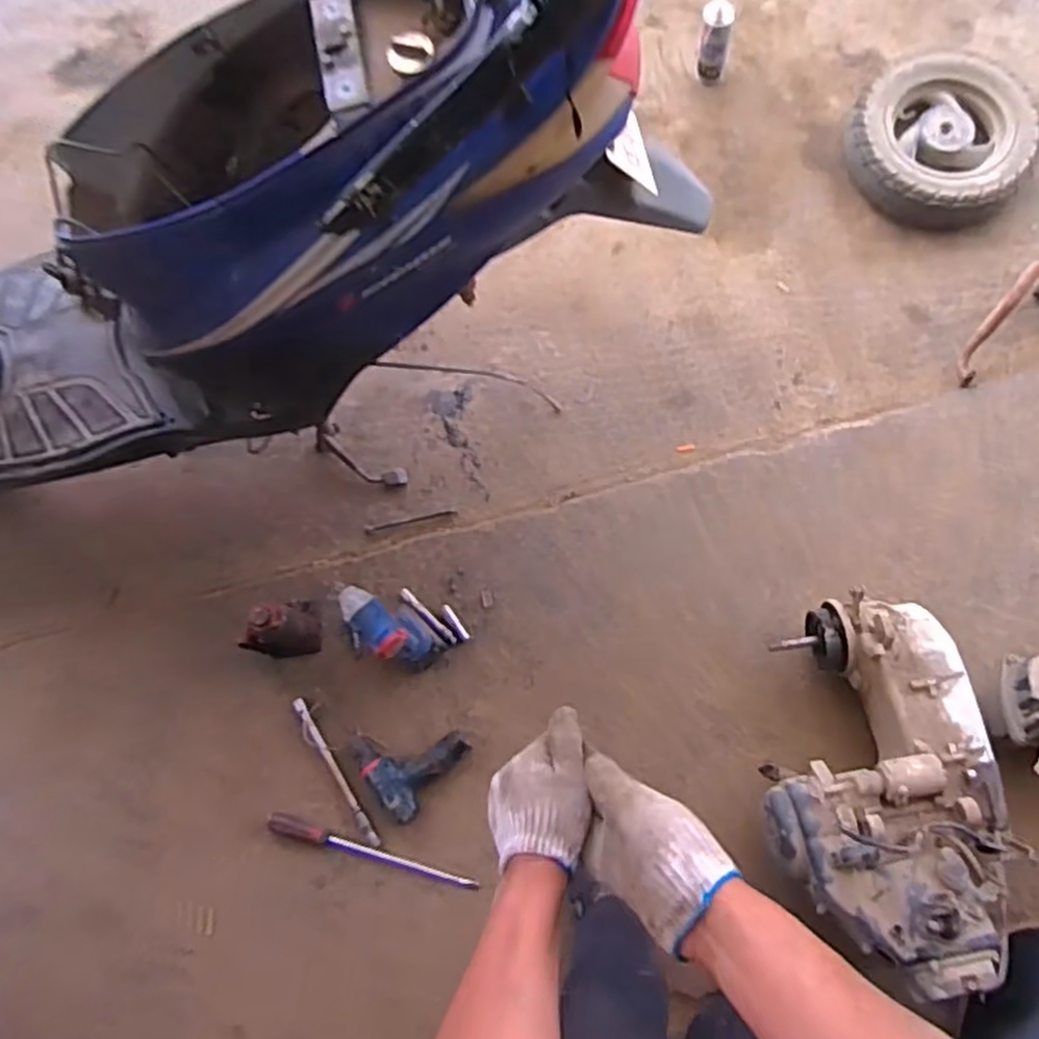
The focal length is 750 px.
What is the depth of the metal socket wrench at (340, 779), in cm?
136.8
